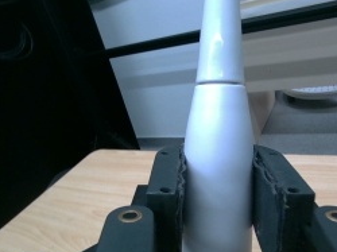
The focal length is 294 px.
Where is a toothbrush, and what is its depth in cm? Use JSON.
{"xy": [217, 191], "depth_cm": 9.2}
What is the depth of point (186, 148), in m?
0.10
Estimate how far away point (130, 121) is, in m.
1.56
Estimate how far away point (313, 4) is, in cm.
96.0
